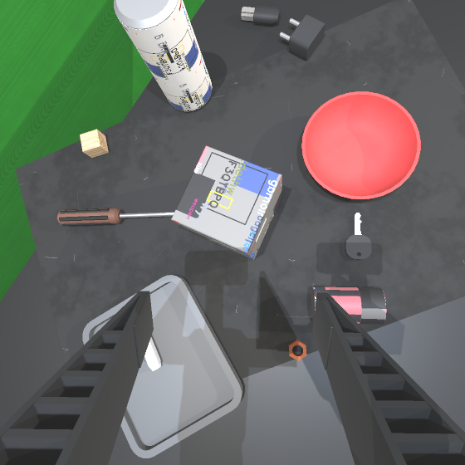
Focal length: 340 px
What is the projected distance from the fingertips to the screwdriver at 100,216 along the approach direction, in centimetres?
23.2

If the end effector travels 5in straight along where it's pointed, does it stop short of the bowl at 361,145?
Yep

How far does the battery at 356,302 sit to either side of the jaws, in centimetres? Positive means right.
10.8

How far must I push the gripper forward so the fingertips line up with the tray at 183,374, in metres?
0.148

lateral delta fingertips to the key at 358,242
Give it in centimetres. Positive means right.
12.2

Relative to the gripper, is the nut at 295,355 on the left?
Nope

